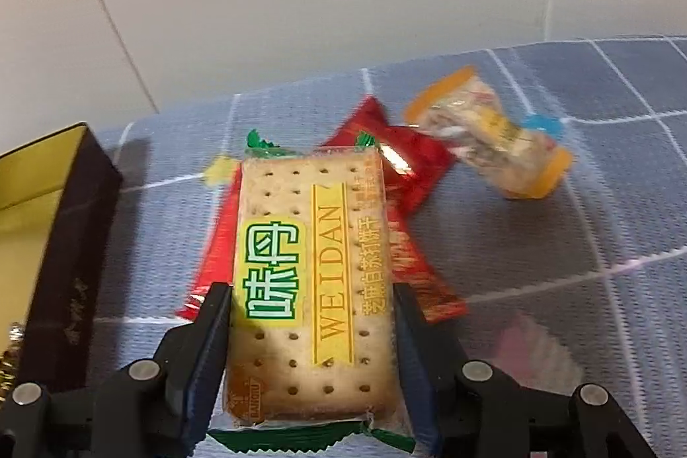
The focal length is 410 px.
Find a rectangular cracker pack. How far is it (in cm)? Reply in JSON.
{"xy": [313, 349], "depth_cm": 10.2}
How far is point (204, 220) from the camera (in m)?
0.239
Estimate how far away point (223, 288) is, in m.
0.112
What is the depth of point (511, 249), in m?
0.181
